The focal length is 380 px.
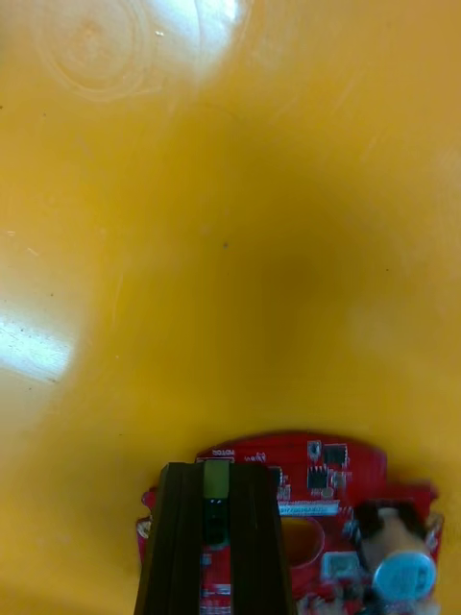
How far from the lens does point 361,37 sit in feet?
0.22

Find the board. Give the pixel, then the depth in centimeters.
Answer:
(327, 480), 10.3 centimeters

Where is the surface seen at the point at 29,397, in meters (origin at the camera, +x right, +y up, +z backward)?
(-0.050, -0.026, -0.098)

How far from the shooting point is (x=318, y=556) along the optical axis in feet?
0.36

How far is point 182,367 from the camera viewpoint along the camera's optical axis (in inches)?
3.71

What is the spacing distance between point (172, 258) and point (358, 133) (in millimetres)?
46

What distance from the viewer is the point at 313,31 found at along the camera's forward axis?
67mm

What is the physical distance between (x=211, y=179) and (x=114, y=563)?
0.13m

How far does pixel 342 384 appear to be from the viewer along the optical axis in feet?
0.32

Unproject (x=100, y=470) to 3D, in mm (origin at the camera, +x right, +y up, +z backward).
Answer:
(-35, -50, -108)

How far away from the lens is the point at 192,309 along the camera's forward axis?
8.8 centimetres

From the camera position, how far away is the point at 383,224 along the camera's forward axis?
81mm

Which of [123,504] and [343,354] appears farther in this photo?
[123,504]

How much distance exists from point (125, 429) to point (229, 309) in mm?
45

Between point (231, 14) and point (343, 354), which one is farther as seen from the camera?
point (343, 354)

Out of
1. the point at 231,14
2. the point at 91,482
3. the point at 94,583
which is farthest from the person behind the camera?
the point at 94,583

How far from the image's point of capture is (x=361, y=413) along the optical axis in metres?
0.10
